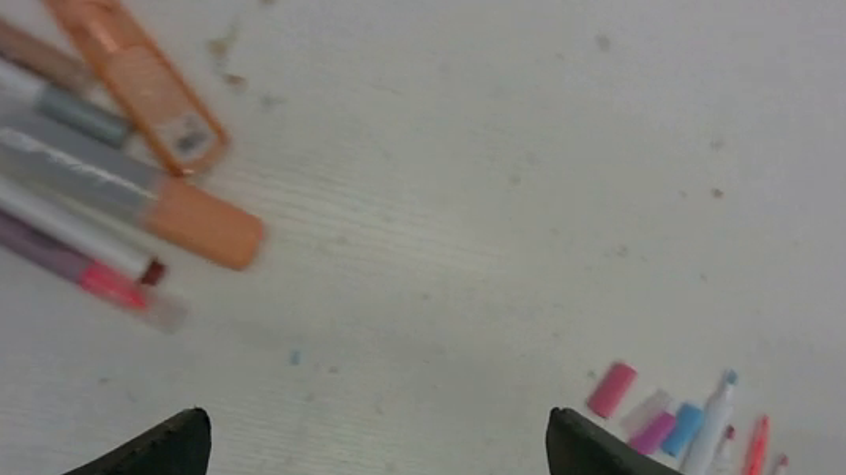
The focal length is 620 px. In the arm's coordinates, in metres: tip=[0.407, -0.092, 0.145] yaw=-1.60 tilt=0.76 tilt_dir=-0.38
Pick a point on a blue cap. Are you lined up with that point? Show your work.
Blue cap: pixel (688, 417)
Where the gripper would land if lowered straight down: (302, 336)
Error right in the picture ≈ 0.220 m
Error up in the picture ≈ -0.057 m
Picture right, in the arm's axes = (cos(yaw), sin(yaw)) = (cos(-1.60), sin(-1.60)) = (-0.029, -1.000)
Picture up, in the arm's axes = (-sin(yaw), cos(yaw)) = (1.000, -0.029)
Move = error right × picture right + error up × picture up = 0.220 × (-0.029, -1.000) + (-0.057) × (1.000, -0.029) = (-0.063, -0.218) m
Goal = tip + move = (0.407, -0.092) + (-0.063, -0.218) = (0.344, -0.310) m
Length of the move = √((-0.063)² + (-0.218)²) = 0.227 m
Lined up (within 0.02 m)? 0.227 ≥ 0.02, so no
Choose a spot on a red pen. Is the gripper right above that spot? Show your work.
Red pen: pixel (759, 442)
Where the gripper would land if lowered straight down: (302, 336)
Error right in the picture ≈ 0.280 m
Error up in the picture ≈ -0.080 m
Picture right, in the arm's axes = (cos(yaw), sin(yaw)) = (cos(-1.60), sin(-1.60)) = (-0.029, -1.000)
Picture up, in the arm's axes = (-sin(yaw), cos(yaw)) = (1.000, -0.029)
Move = error right × picture right + error up × picture up = 0.280 × (-0.029, -1.000) + (-0.080) × (1.000, -0.029) = (-0.088, -0.278) m
Goal = tip + move = (0.407, -0.092) + (-0.088, -0.278) = (0.319, -0.370) m
Length of the move = √((-0.088)² + (-0.278)²) = 0.292 m
Lined up (within 0.02 m)? 0.292 ≥ 0.02, so no
